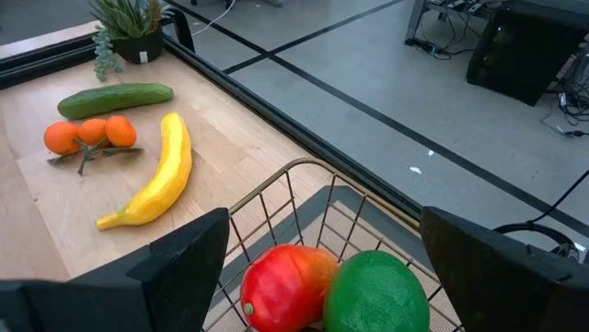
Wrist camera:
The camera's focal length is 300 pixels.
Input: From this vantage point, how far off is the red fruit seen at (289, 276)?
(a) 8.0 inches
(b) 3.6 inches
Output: a
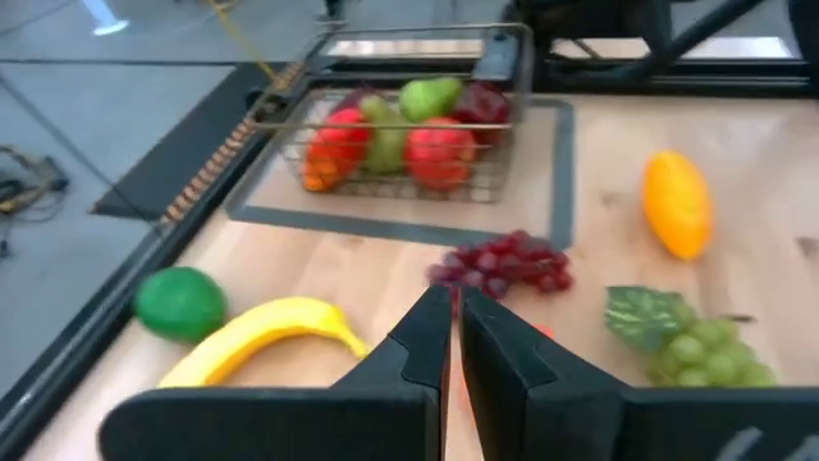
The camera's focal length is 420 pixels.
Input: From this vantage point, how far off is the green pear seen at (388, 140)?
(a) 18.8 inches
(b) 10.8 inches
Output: a
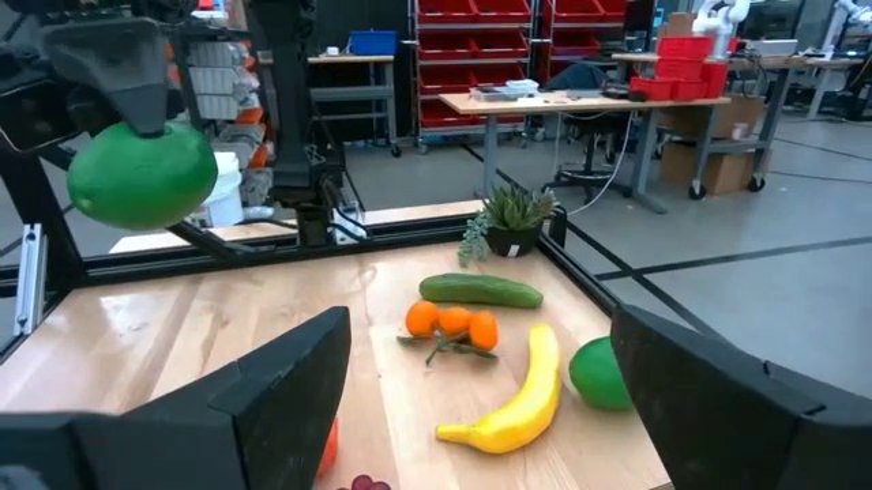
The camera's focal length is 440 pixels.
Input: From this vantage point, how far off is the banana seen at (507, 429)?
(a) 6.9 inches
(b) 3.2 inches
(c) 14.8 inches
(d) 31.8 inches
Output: c
